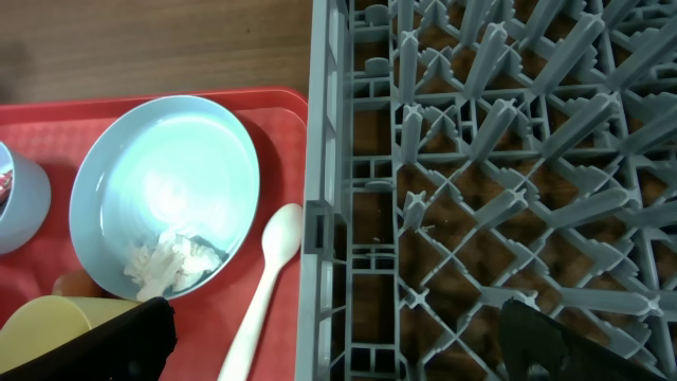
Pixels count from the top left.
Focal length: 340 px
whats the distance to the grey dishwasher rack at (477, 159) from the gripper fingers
205 millimeters.
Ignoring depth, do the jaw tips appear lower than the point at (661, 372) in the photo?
No.
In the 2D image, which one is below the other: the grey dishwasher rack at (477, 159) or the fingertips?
The fingertips.
